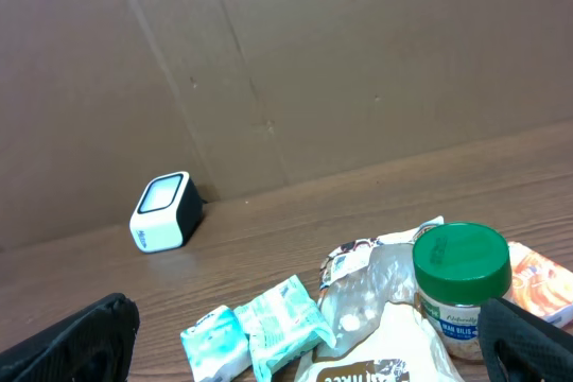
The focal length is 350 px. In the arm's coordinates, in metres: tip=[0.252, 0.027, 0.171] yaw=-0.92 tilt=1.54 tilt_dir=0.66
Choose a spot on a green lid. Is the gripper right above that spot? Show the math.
Green lid: pixel (462, 261)
Spot straight below the gripper: below the image
Offset right in the image ≈ 0.074 m
Offset up in the image ≈ 0.119 m
Image right, in the arm's axes = (cos(yaw), sin(yaw)) = (cos(-0.92), sin(-0.92)) = (0.606, -0.796)
Image up, in the arm's axes = (-sin(yaw), cos(yaw)) = (0.796, 0.606)
Move = offset right · image right + offset up · image up = 0.074 · (0.606, -0.796) + 0.119 · (0.796, 0.606) = (0.140, 0.013) m
Target = tip + move = (0.252, 0.027) + (0.140, 0.013) = (0.392, 0.040) m
Distance to move = √(0.140² + 0.013²) = 0.141 m
Lined up (within 0.02 m)? 0.141 ≥ 0.02, so no
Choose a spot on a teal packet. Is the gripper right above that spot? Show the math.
Teal packet: pixel (285, 327)
Spot straight below the gripper: below the image
Offset right in the image ≈ -0.074 m
Offset up in the image ≈ 0.149 m
Image right, in the arm's axes = (cos(yaw), sin(yaw)) = (cos(-0.92), sin(-0.92)) = (0.606, -0.796)
Image up, in the arm's axes = (-sin(yaw), cos(yaw)) = (0.796, 0.606)
Move = offset right · image right + offset up · image up = -0.074 · (0.606, -0.796) + 0.149 · (0.796, 0.606) = (0.074, 0.149) m
Target = tip + move = (0.252, 0.027) + (0.074, 0.149) = (0.326, 0.176) m
Distance to move = √(0.074² + 0.149²) = 0.166 m
Lined up (within 0.02 m)? 0.166 ≥ 0.02, so no
